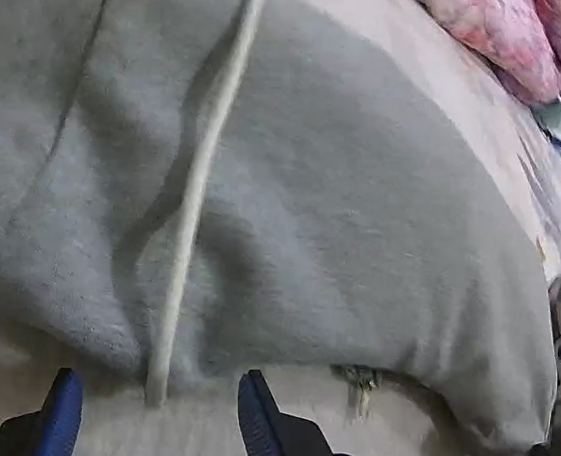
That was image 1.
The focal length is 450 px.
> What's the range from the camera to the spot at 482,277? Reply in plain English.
It's about 0.221 meters away.
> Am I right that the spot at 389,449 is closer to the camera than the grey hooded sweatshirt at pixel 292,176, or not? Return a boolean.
False
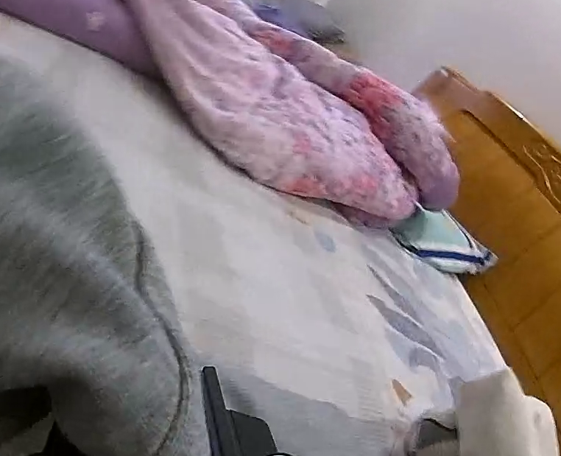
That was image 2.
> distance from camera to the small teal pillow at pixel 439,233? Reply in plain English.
Somewhere near 1.244 meters.
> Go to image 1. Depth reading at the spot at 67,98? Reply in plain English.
0.127 meters.
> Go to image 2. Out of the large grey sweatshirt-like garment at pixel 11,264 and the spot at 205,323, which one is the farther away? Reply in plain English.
The spot at 205,323 lies farther out.
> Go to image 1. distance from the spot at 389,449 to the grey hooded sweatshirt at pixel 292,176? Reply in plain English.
roughly 0.148 meters
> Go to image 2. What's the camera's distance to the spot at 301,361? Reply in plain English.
0.449 meters or so.
